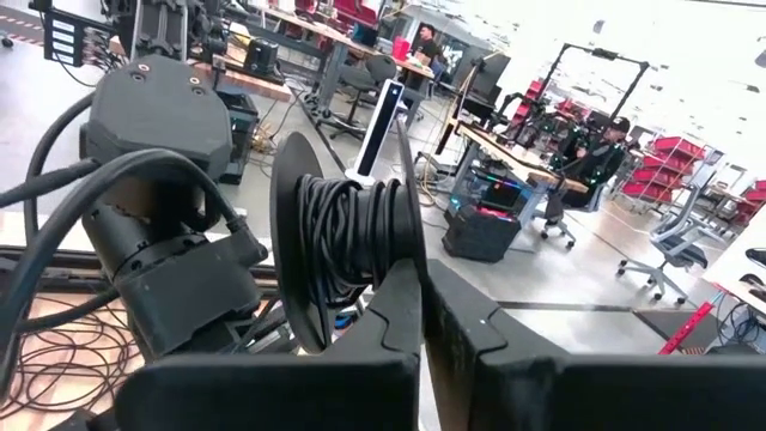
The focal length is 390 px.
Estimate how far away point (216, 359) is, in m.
0.034
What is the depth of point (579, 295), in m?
3.212
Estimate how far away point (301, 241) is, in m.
0.118
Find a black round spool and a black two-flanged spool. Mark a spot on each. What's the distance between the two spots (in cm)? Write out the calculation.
Black round spool: at (405, 217), depth ~ 11.6 cm
Black two-flanged spool: at (347, 228), depth ~ 11.8 cm
Difference across the image ~ 1.8 cm
Depth difference = 11.8 - 11.6 = 0.2 cm
Distance = sqrt(difference across the image**2 + depth difference**2) = sqrt(1.8**2 + 0.2**2) = 1.8 cm
